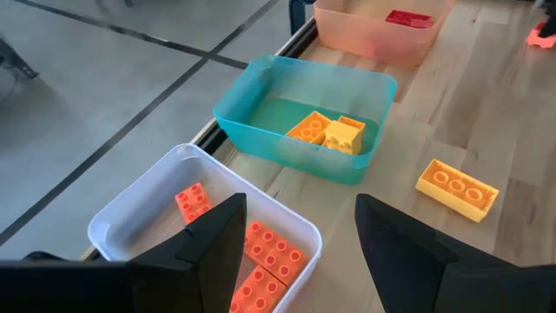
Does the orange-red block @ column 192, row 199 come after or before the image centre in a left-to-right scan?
before
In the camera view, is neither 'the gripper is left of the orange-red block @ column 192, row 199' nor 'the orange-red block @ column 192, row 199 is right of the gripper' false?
no
